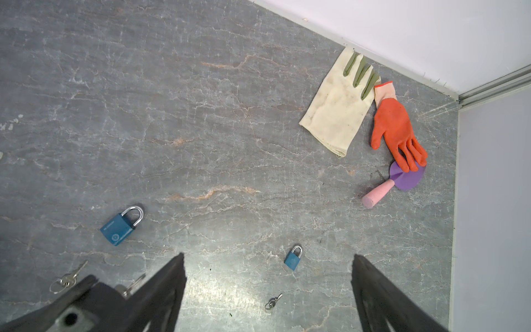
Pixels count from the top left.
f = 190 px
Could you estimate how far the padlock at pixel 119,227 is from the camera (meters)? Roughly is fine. 0.31 meters.
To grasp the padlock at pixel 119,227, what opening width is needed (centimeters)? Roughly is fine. I'd say 4 centimeters.
